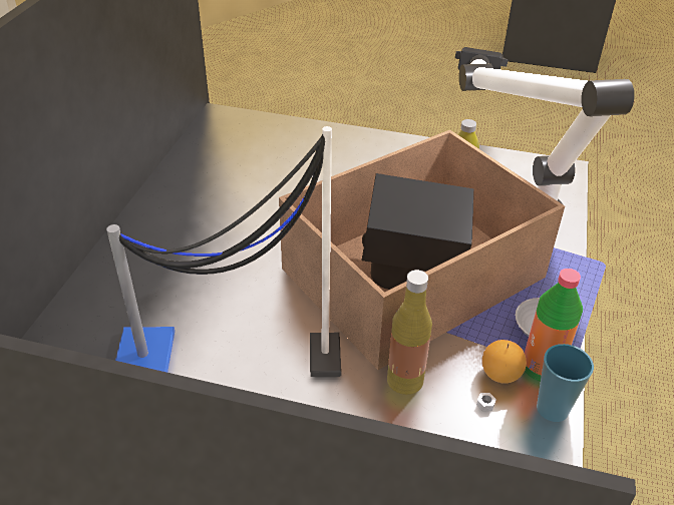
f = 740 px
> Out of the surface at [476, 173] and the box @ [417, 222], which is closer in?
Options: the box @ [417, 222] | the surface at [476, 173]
the box @ [417, 222]
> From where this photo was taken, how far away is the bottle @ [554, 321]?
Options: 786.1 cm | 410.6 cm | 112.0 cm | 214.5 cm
112.0 cm
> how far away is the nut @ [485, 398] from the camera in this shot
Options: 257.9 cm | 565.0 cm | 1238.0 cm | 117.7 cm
117.7 cm
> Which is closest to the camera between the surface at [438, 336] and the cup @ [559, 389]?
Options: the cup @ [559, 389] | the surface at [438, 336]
the cup @ [559, 389]
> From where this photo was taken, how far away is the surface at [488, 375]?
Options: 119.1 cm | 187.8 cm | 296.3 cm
119.1 cm
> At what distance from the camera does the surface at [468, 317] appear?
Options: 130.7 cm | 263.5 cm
130.7 cm
